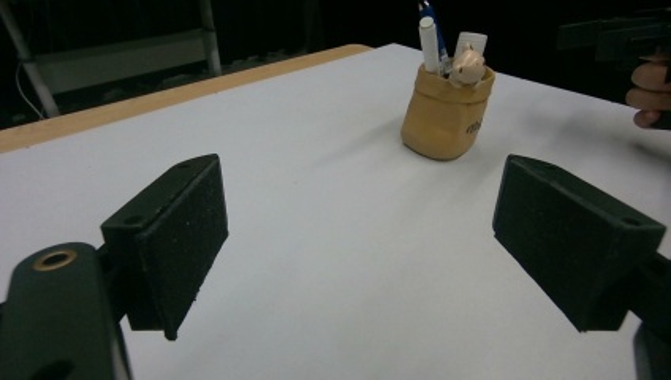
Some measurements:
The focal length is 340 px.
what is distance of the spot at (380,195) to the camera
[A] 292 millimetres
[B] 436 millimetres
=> A
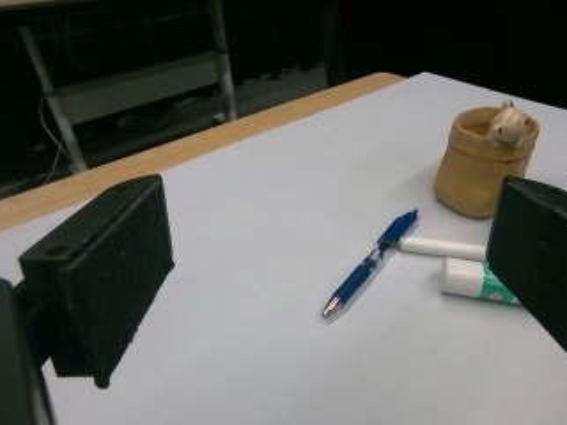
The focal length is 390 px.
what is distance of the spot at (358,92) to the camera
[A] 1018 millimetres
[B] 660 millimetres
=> B
